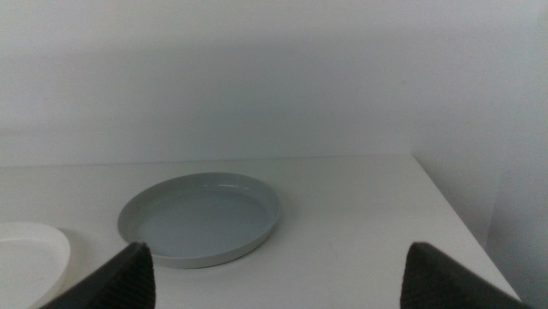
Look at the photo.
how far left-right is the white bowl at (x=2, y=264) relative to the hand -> 27.1cm to the left
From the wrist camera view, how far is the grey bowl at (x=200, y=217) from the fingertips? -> 38.4cm
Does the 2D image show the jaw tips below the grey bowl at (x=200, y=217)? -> yes
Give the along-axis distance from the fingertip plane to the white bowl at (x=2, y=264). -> 26.3cm
